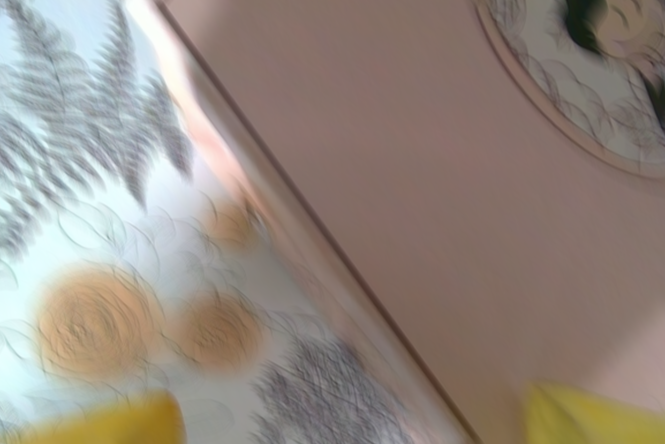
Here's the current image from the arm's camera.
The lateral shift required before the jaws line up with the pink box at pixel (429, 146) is 17 millimetres to the right.
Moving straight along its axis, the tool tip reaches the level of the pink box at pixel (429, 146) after 26 millimetres.
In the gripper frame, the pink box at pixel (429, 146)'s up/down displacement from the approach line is 50 millimetres up.
